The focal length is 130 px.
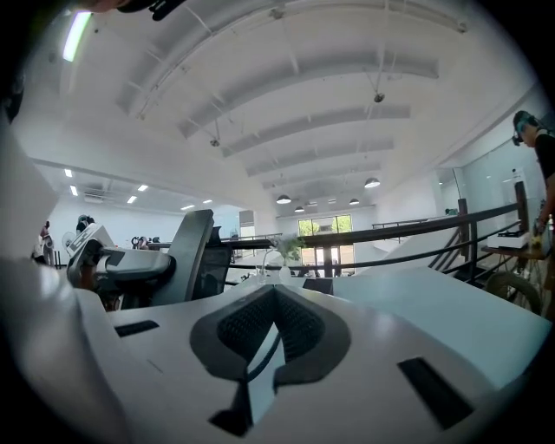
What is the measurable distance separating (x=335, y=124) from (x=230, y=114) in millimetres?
2616

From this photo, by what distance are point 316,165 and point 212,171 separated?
12.078ft

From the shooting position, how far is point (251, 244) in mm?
1082

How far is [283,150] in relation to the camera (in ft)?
13.228

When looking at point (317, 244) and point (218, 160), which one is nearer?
point (317, 244)

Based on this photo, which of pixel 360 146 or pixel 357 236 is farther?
pixel 360 146

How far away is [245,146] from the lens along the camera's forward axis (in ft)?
11.875

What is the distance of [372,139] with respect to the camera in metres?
3.102

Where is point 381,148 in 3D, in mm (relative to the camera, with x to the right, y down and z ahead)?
(3405, -2343, 3319)

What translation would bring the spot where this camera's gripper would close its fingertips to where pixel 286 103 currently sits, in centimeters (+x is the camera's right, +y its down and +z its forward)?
(20.6, -261.2, 220.7)

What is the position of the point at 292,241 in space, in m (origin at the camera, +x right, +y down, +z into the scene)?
(0.087, 0.126, 0.747)

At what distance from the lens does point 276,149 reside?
156.26 inches

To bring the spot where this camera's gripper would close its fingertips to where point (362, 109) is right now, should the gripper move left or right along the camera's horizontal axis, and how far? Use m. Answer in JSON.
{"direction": "right", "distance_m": 2.066}

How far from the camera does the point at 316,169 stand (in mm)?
4906

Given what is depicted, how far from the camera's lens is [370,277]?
2.149 ft

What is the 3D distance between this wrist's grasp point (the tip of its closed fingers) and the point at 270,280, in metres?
0.800

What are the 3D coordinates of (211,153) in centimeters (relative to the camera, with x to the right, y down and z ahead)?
(-204.7, -206.3, 352.6)

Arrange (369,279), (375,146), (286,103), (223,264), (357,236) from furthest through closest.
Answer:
(375,146), (286,103), (223,264), (357,236), (369,279)

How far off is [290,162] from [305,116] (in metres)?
1.855

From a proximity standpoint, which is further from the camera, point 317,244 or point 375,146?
point 375,146

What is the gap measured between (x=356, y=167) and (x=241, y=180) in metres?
4.608

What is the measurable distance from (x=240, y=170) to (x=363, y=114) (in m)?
4.357

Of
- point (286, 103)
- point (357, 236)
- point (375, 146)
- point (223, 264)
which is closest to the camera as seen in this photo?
point (357, 236)

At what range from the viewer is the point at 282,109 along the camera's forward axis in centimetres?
249.7

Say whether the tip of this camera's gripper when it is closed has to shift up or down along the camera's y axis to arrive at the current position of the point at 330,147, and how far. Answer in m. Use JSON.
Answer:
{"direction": "up", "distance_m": 2.437}

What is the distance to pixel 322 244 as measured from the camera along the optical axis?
89.0 centimetres

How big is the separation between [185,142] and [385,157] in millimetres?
6438
